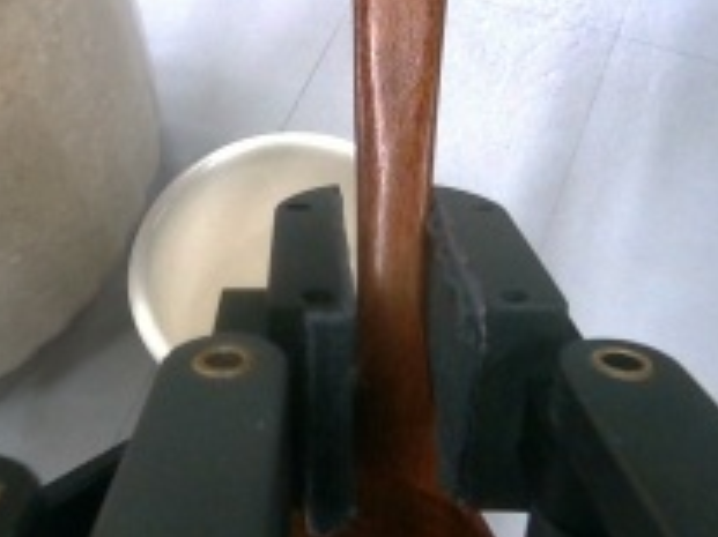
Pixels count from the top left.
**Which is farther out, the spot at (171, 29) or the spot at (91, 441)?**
spot at (171, 29)

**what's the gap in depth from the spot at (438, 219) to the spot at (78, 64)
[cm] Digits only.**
6.8

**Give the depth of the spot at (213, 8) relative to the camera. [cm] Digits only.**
27.9

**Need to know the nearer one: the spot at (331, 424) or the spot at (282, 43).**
spot at (331, 424)

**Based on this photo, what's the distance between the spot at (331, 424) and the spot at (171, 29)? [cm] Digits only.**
23.6

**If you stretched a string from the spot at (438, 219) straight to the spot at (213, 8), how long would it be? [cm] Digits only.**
21.8

